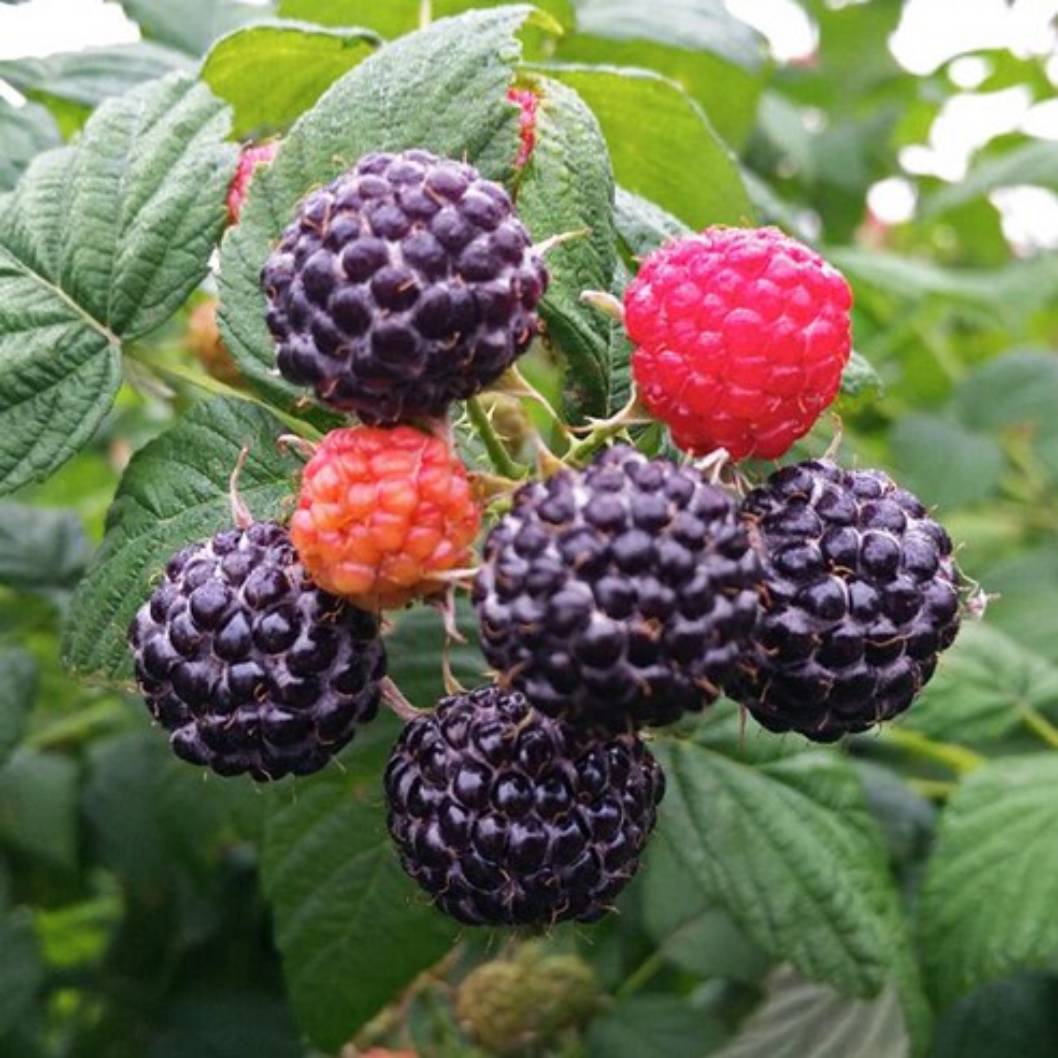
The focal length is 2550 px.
Query: Depth of the ripe black berry located at (618, 592) from the viewer? Measure in millimetres.
Result: 128 mm.
Query: Estimate depth: the red raspberry located at (738, 338). Measure in millimetres.
Result: 144 mm.
Query: How far from the camera would you say point (680, 347) is? Measure in millimetres.
Result: 144 mm.
